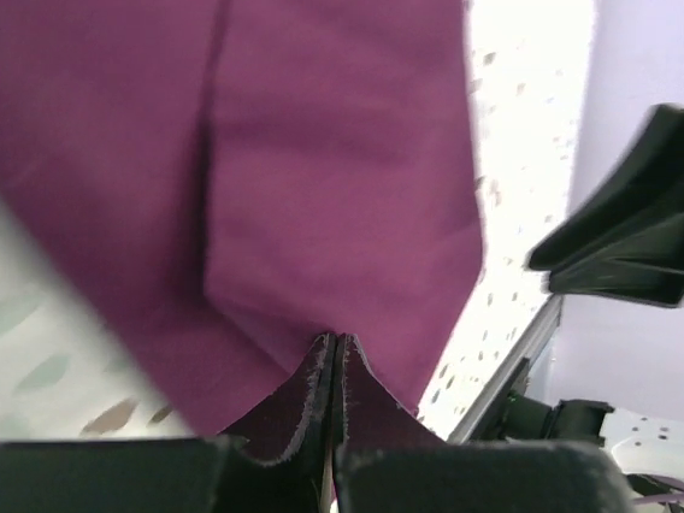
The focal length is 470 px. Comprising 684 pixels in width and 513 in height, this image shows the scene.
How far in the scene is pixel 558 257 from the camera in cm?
27.8

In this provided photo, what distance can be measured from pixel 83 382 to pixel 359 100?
6.33 inches

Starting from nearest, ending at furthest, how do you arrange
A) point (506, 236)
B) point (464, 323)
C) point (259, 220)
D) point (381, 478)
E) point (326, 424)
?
point (381, 478), point (326, 424), point (259, 220), point (464, 323), point (506, 236)

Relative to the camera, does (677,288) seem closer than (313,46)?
No

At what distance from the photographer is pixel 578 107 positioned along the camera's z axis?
0.666m

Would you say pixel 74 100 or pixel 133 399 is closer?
pixel 74 100

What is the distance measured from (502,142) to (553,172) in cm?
21.8

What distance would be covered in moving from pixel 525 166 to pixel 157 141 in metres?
0.466

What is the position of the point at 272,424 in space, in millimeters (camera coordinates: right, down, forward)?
(-12, 29, 80)

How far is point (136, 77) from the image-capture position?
0.499 feet

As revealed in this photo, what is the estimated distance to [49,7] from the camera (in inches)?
5.36

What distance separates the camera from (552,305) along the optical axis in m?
0.806

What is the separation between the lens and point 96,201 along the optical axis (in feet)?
0.493

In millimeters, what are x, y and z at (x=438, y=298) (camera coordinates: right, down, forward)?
(62, 27, 299)

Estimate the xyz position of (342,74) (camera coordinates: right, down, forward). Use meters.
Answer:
(0.000, -0.080, 0.207)

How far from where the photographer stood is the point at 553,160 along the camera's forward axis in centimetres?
61.6

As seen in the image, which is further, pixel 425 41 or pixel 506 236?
pixel 506 236

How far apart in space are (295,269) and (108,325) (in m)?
0.074

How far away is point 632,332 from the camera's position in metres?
0.794

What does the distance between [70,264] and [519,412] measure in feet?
2.051

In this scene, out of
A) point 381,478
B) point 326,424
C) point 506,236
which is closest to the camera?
point 381,478

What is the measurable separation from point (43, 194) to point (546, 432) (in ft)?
2.075

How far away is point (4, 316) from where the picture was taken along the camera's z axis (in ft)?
0.498
